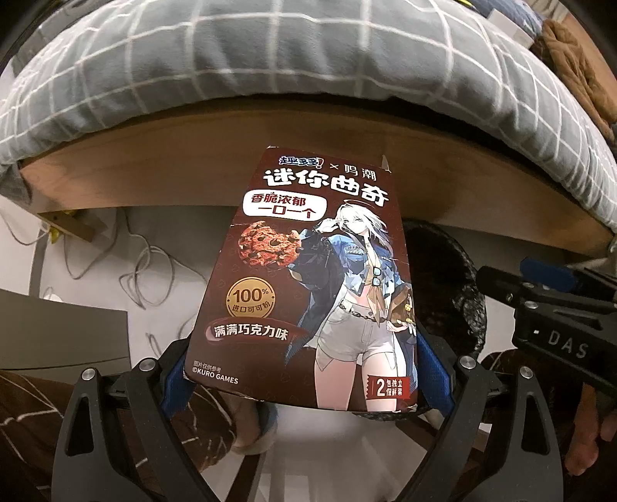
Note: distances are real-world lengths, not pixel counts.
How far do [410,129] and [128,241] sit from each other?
0.701 meters

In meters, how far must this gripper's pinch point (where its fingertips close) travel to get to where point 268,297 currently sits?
0.046

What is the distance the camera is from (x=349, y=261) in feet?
0.342

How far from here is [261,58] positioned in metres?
0.093

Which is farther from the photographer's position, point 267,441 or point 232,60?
point 267,441

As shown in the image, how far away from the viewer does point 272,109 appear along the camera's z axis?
15.0 centimetres

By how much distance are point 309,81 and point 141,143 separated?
0.565 feet

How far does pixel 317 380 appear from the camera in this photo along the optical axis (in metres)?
0.074

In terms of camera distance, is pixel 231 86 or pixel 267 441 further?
pixel 267 441

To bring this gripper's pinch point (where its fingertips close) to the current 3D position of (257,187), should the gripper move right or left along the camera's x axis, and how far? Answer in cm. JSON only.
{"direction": "left", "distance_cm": 2.7}

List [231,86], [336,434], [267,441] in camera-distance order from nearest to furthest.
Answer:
1. [231,86]
2. [267,441]
3. [336,434]

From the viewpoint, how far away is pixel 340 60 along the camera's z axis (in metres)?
0.092

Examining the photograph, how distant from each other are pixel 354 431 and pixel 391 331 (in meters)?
0.537

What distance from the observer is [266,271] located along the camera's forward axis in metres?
0.098

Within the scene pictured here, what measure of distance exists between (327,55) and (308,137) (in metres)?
0.090

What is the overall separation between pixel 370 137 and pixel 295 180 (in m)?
0.088

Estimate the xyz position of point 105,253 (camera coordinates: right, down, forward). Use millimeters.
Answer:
(-605, -2, 525)

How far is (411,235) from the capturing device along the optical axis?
0.326 meters

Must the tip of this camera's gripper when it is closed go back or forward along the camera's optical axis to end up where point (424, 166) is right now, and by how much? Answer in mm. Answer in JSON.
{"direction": "forward", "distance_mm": 69}

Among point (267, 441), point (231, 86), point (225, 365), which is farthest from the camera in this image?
point (267, 441)

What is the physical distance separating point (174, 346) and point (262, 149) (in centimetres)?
17.5

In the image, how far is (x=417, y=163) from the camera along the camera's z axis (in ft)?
0.644

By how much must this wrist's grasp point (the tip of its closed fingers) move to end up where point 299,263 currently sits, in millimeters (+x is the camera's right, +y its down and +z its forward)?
(-3, -31, -29)

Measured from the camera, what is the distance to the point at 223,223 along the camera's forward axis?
565 millimetres

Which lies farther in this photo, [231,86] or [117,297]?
[117,297]

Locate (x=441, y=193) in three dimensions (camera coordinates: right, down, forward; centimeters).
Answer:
(15.7, -7.0, 23.9)

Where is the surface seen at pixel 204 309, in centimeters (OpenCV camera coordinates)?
(-4.0, 2.2, 8.6)
